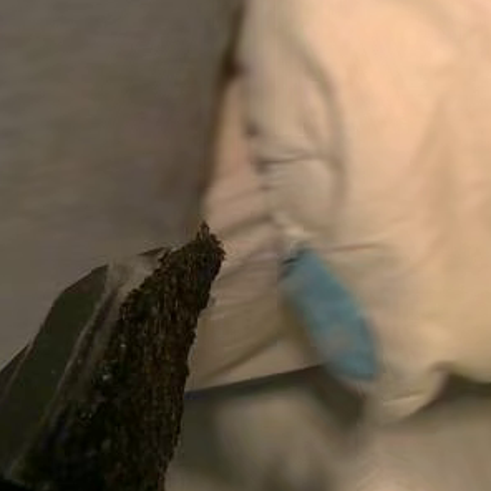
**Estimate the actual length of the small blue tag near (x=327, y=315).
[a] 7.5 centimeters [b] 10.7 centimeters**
[a]

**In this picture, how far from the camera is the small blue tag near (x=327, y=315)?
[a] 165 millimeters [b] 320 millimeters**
[b]

